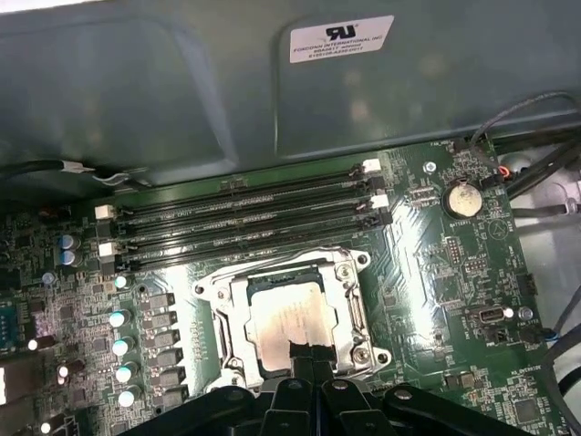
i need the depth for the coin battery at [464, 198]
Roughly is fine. Seen from the camera, the coin battery at [464, 198] lies at a depth of 0.21 m.
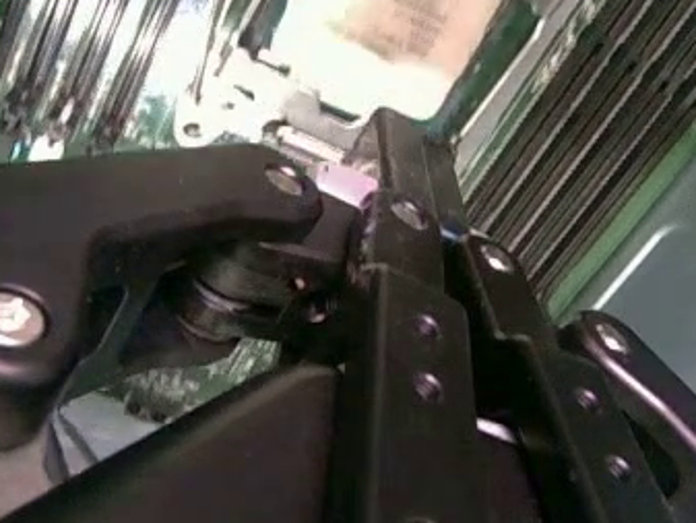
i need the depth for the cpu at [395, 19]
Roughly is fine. Seen from the camera, the cpu at [395, 19] lies at a depth of 0.18 m.
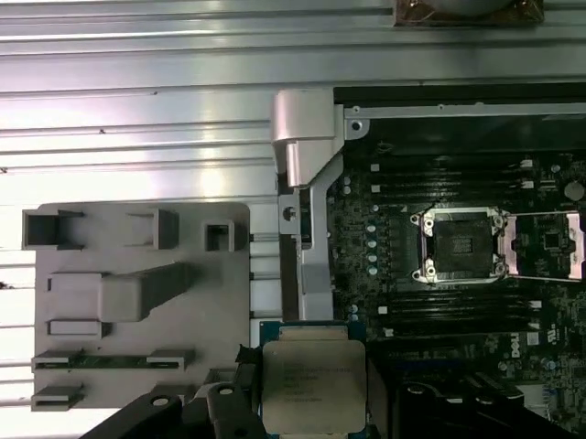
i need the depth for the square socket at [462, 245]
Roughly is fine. Seen from the camera, the square socket at [462, 245] lies at a depth of 0.36 m.
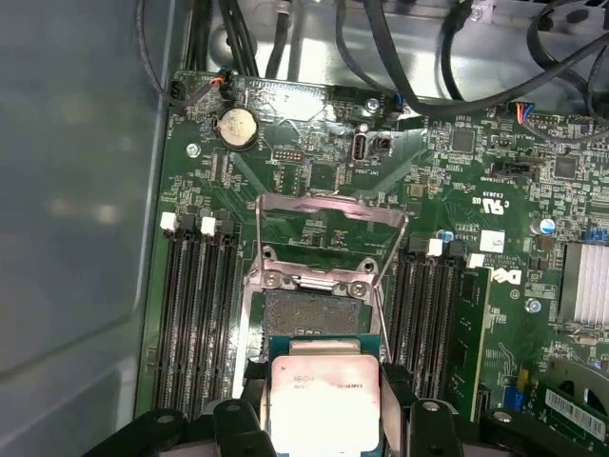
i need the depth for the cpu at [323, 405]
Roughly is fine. Seen from the camera, the cpu at [323, 405] lies at a depth of 0.15 m.
